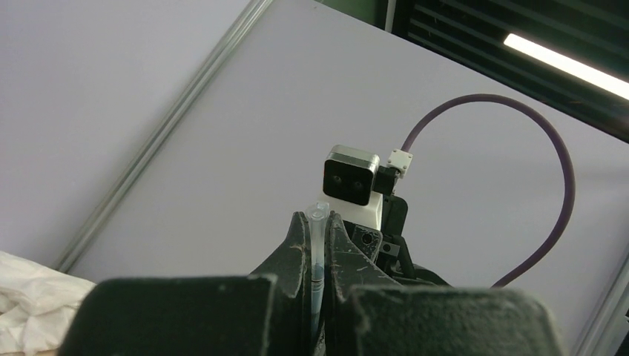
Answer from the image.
depth of the spot at pixel (560, 80) = 194.0 centimetres
est. distance the spot at pixel (138, 166) to the spot at pixel (592, 256) = 103.7 centimetres
farthest of the spot at pixel (254, 167) and the spot at pixel (283, 259) = the spot at pixel (254, 167)
the spot at pixel (290, 53) depth = 82.8 centimetres
